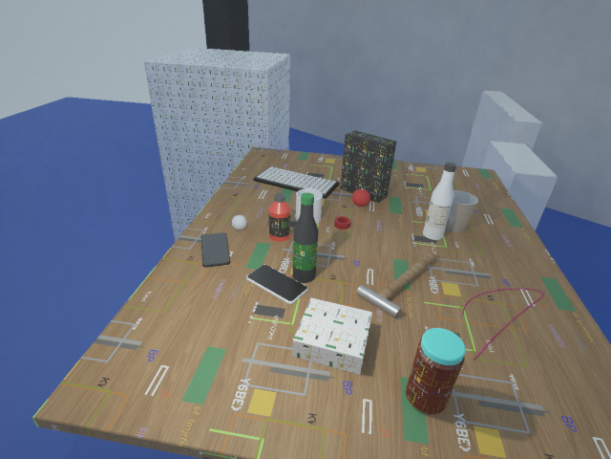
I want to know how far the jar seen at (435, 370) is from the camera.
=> 60.5 centimetres
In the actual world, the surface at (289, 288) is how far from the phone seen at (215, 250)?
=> 25.8 centimetres
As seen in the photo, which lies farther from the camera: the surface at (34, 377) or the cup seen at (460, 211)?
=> the surface at (34, 377)
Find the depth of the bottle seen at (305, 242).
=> 88.9 centimetres
